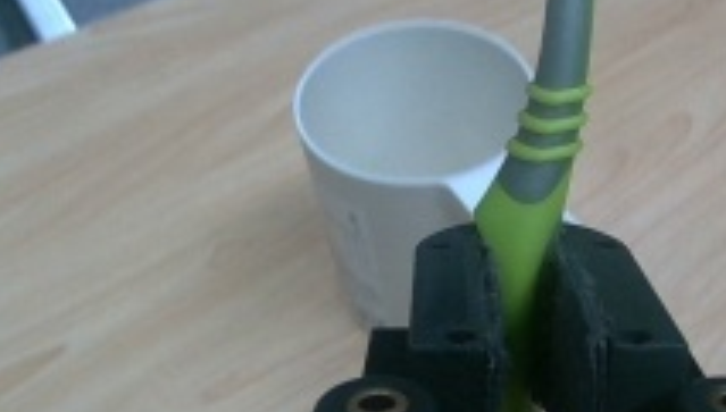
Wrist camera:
> Estimate the camera's range to the spot at pixel <642, 73>. Use a full sentence.
The distance between the lens and the spot at pixel <642, 73> is 14.7 inches.
> Quick sanity check: the spot at pixel <141, 148> more than 30 inches out from the camera? Answer yes or no.
No
> Next: the spot at pixel <465, 195> or the spot at pixel <363, 406>, which is closer to the camera? Use a full sentence.
Comparing the spot at pixel <465, 195> with the spot at pixel <363, 406>, the nearer to the camera is the spot at pixel <363, 406>.
> What's the distance from my viewpoint to the spot at pixel <182, 229>? Use a full sentence.
Along the camera's viewing axis, the spot at pixel <182, 229> is 13.1 inches out.
> Is the spot at pixel <216, 86> farther from the camera than the spot at pixel <175, 352>? Answer yes or no.
Yes
